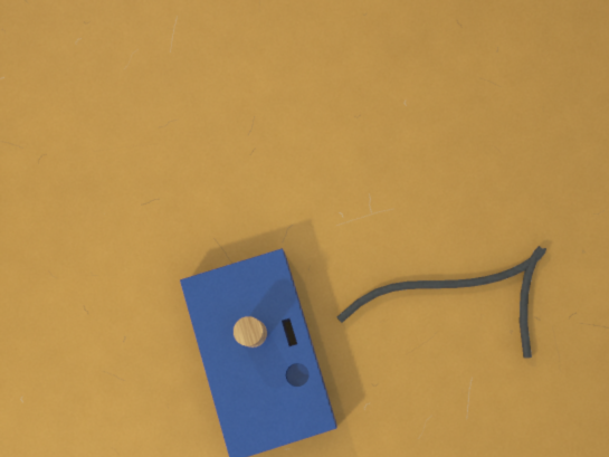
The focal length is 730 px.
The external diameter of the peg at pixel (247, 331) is 2 cm.
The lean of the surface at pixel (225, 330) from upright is 90 deg.
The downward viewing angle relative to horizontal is 78 deg.
